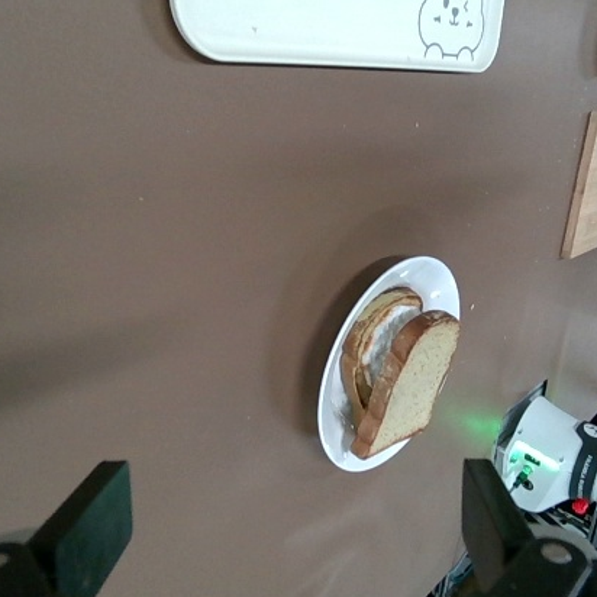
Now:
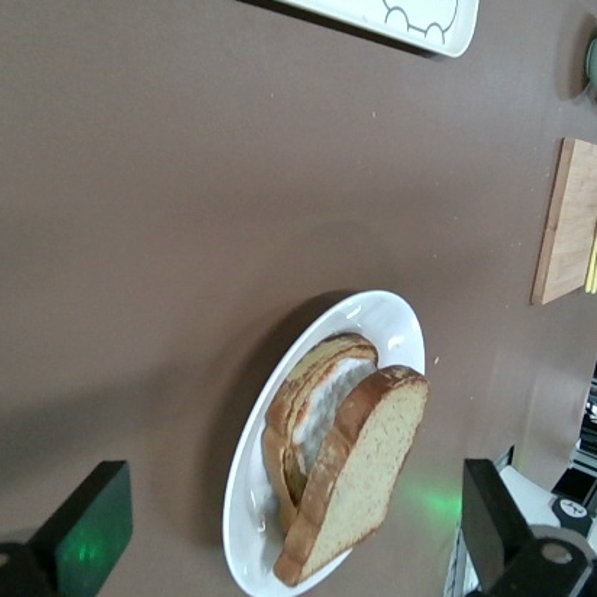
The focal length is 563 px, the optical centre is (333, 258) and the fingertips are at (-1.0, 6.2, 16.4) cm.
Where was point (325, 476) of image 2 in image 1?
[385, 385]
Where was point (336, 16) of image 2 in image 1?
[386, 65]
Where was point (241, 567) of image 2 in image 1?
[329, 445]
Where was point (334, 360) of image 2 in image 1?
[390, 306]
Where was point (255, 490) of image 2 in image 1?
[336, 398]
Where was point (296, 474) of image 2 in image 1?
[364, 386]
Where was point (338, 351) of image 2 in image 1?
[393, 300]
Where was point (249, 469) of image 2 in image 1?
[332, 383]
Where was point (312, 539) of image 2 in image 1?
[376, 428]
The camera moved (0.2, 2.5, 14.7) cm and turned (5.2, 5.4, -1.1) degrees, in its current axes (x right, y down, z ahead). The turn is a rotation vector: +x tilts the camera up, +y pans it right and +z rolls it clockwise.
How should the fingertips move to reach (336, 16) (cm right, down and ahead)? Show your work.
Match in image 1: (386, 65)
Lens distortion: small
Corrected for the turn = (386, 65) rotated by (-5.2, -5.4, 1.1) degrees = (335, 122)
Parallax in y = 122 - 16 = 106 px
Pixels from centre = 122 - 258 = -136 px
Depth = (focal length × move down - pixels from centre × move ahead) / parallax = (563 × 2.5 - (-136) × 14.7) / 106 = (1407.5 - (-1999.2)) / 106 = 3406.7 / 106 = 32.1 cm
Right of the camera = (x - centre x) × depth / focal length = (336 - 333) × 32.1 / 563 = 0.2 cm
Down from the camera = (y - centre y) × depth / focal length = (16 - 258) × 32.1 / 563 = -13.8 cm
Offset = (right, down, depth) - fingertips = (0.2, -13.8, 32.1) - (-1.0, 6.2, 16.4) = (1.2, -20.0, 15.7) cm
Between the fingers? no
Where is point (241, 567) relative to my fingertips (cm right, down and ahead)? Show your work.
Match in image 1: (329, 445)
Lens distortion: small
Corrected for the turn = (329, 445) rotated by (-5.2, -5.4, 1.1) degrees = (270, 504)
Parallax in y = 504 - 567 = -63 px
Pixels from centre = 504 - 258 = 246 px
Depth = (focal length × move down - pixels from centre × move ahead) / parallax = (563 × 2.5 - 246 × 14.7) / (-63) = (1407.5 - 3616.2) / (-63) = -2208.7 / (-63) = 35.1 cm
Right of the camera ≈ -5.8 cm
Down from the camera ≈ 19.5 cm
Offset = (right, down, depth) - fingertips = (-5.8, 19.5, 35.1) - (-1.0, 6.2, 16.4) = (-4.8, 13.3, 18.7) cm
Between the fingers? no
